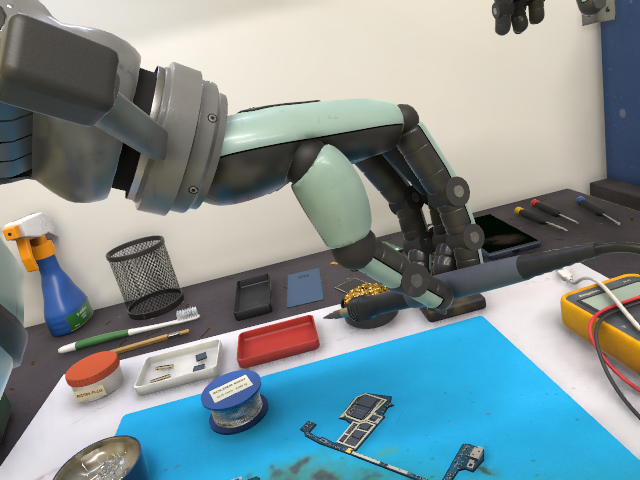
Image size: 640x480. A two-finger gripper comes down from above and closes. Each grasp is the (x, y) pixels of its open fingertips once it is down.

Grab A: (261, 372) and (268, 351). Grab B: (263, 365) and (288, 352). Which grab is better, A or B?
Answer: A

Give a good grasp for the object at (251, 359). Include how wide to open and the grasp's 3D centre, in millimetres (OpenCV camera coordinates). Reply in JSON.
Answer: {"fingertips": [[247, 380], [267, 347]], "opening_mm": 58, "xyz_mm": [-62, 124, 493]}

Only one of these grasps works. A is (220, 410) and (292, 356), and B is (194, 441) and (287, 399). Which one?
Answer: B

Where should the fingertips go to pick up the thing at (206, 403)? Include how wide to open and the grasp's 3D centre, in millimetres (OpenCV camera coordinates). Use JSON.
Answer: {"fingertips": [[195, 425], [277, 392]], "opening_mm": 74, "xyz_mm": [-71, 144, 421]}

